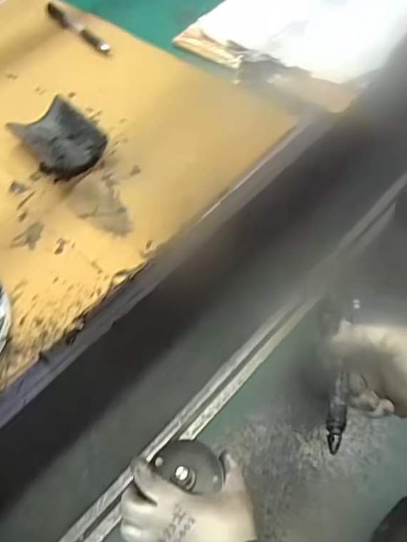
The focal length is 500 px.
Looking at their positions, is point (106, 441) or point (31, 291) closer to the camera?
point (31, 291)

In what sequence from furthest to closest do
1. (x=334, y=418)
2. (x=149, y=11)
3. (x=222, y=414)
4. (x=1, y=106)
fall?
(x=149, y=11) → (x=222, y=414) → (x=1, y=106) → (x=334, y=418)

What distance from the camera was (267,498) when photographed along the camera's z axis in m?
0.694

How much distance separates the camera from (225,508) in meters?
0.480

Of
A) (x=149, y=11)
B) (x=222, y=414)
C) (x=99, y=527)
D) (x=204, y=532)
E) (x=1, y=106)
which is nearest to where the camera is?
(x=204, y=532)

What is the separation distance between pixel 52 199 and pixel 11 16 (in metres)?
0.358

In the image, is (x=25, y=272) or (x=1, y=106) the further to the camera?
(x=1, y=106)

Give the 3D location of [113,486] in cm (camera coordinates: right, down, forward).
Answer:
(-12.4, 29.8, 70.7)

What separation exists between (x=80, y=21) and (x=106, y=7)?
0.301 meters

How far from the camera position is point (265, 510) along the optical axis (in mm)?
686

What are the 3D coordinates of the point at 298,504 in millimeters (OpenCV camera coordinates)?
(127, 314, 689)

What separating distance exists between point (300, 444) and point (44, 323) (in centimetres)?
47.3

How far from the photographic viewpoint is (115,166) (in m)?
0.491

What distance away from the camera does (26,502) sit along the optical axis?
711 mm

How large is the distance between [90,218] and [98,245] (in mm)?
36

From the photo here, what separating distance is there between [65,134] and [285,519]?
558 millimetres

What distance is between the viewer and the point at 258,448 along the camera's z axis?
0.732 meters

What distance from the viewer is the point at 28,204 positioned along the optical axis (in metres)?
0.468

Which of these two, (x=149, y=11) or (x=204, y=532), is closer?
(x=204, y=532)

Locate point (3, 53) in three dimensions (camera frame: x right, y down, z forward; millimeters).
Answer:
(-251, -273, 624)

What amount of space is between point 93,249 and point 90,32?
340 millimetres

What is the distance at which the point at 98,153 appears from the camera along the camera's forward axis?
48.3cm

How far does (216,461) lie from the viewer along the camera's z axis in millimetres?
533
